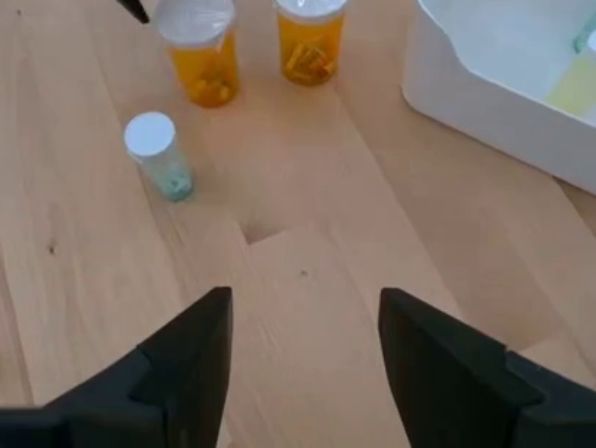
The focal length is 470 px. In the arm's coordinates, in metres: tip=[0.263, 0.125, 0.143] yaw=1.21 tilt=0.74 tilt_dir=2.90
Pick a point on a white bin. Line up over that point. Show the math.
White bin: pixel (500, 13)
Going straight down, the gripper lands at: (317, 365)
Error right in the picture ~ 0.138 m
Error up in the picture ~ 0.240 m
Picture right, in the arm's axes = (cos(yaw), sin(yaw)) = (cos(1.21), sin(1.21)) = (0.353, 0.936)
Picture up, in the arm's axes = (-sin(yaw), cos(yaw)) = (-0.936, 0.353)
Move = error right * picture right + error up * picture up = 0.138 * (0.353, 0.936) + 0.240 * (-0.936, 0.353) = (-0.176, 0.214) m
New position = tip + move = (0.263, 0.125) + (-0.176, 0.214) = (0.087, 0.339) m
Length of the move = sqrt((-0.176)**2 + 0.214**2) = 0.277 m
Already lined up (within 0.02 m)? 0.277 >= 0.02, so no
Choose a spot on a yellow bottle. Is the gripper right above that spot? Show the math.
Yellow bottle: pixel (194, 12)
Going straight down, the gripper lands at: (317, 365)
Error right in the picture ~ -0.062 m
Error up in the picture ~ 0.184 m
Picture right, in the arm's axes = (cos(yaw), sin(yaw)) = (cos(1.21), sin(1.21)) = (0.353, 0.936)
Picture up, in the arm's axes = (-sin(yaw), cos(yaw)) = (-0.936, 0.353)
Move = error right * picture right + error up * picture up = -0.062 * (0.353, 0.936) + 0.184 * (-0.936, 0.353) = (-0.194, 0.007) m
New position = tip + move = (0.263, 0.125) + (-0.194, 0.007) = (0.069, 0.132) m
Length of the move = sqrt((-0.194)**2 + 0.007**2) = 0.194 m
Lined up (within 0.02 m)? 0.194 >= 0.02, so no
